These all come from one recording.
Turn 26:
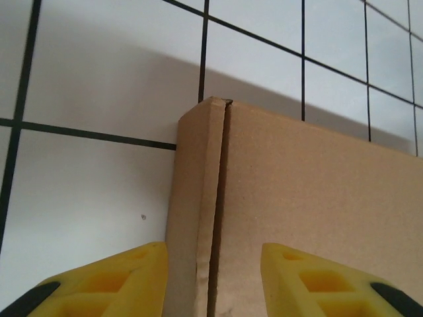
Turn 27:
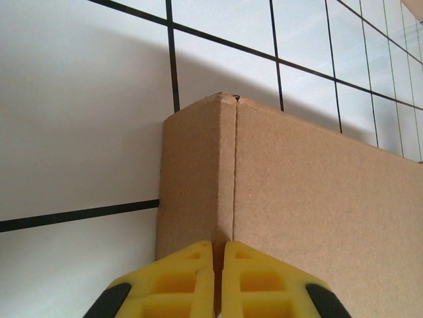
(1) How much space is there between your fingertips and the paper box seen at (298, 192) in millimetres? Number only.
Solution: 51
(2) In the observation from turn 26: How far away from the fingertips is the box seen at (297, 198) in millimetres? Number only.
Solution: 70
